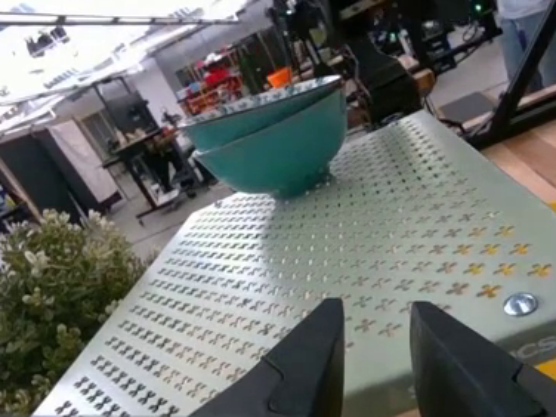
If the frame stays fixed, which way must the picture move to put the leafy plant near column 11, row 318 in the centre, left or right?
Right.
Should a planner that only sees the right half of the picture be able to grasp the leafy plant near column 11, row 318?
No.
